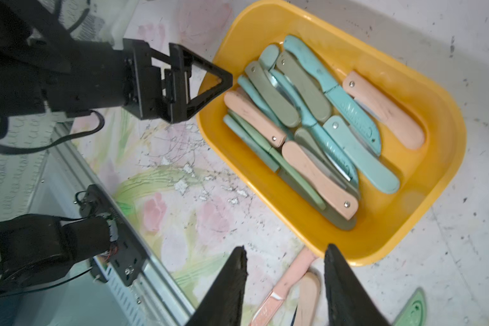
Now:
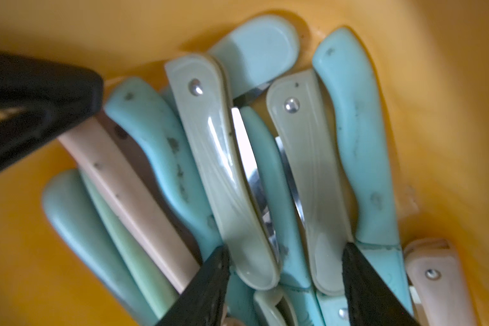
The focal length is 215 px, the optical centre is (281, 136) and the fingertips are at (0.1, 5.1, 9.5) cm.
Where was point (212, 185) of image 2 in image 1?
[266, 95]
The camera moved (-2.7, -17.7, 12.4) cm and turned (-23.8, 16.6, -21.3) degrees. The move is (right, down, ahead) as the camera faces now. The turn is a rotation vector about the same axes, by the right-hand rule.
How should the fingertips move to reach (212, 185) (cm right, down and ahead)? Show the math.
Match in image 1: (266, 95)
Lens distortion: small
With the camera's turn undone = (266, 95) rotated by (23.8, -16.6, 21.3) degrees = (232, -34)
Parallax in y = -34 - 185 = -219 px
Pixels from centre = -34 - 136 = -170 px
Depth = (focal length * move down - pixels from centre * move ahead) / parallax = (215 * (-17.7) - (-170) * 12.4) / (-219) = (-3805.5 - (-2108)) / (-219) = -1697.5 / (-219) = 7.8 cm
Right of the camera: about -2.5 cm
Down from the camera: about 1.6 cm
Offset = (right, down, depth) - fingertips = (-2.5, 1.6, 7.8) - (0.1, 5.1, 9.5) = (-2.6, -3.5, -1.7) cm
Would the fingertips close on that exact spot? no
